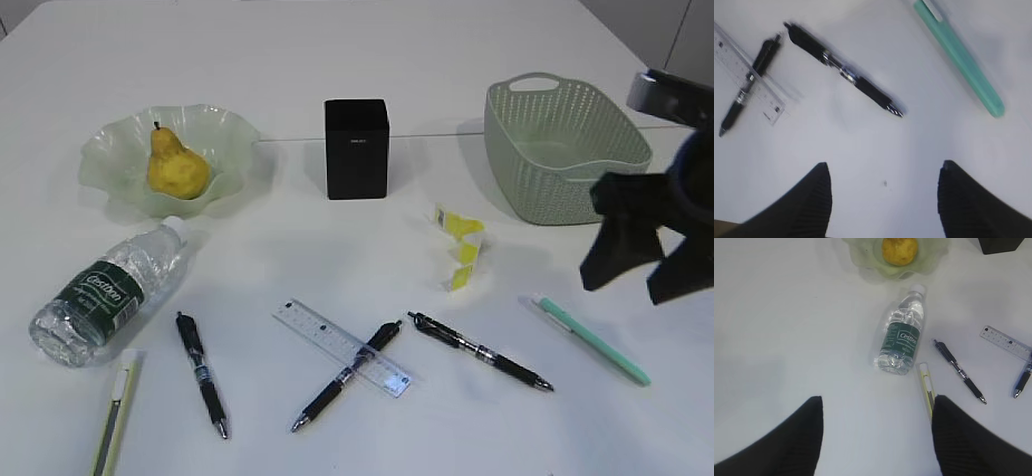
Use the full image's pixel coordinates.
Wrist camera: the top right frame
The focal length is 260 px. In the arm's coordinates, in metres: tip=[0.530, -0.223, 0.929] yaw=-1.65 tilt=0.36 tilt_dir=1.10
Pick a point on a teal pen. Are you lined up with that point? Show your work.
Teal pen: pixel (959, 56)
Spot straight below the gripper: (927, 102)
Offset right in the picture ≈ 0.026 m
Offset up in the picture ≈ 0.043 m
Picture right, in the arm's axes = (cos(yaw), sin(yaw)) = (cos(-1.65), sin(-1.65)) = (-0.079, -0.997)
Picture up, in the arm's axes = (-sin(yaw), cos(yaw)) = (0.997, -0.079)
Move = offset right · picture right + offset up · picture up = 0.026 · (-0.079, -0.997) + 0.043 · (0.997, -0.079) = (0.041, -0.029) m
Target = tip + move = (0.530, -0.223) + (0.041, -0.029) = (0.571, -0.252) m
Length of the move = √(0.041² + (-0.029)²) = 0.050 m
Lined up (within 0.02 m)? 0.050 ≥ 0.02, so no
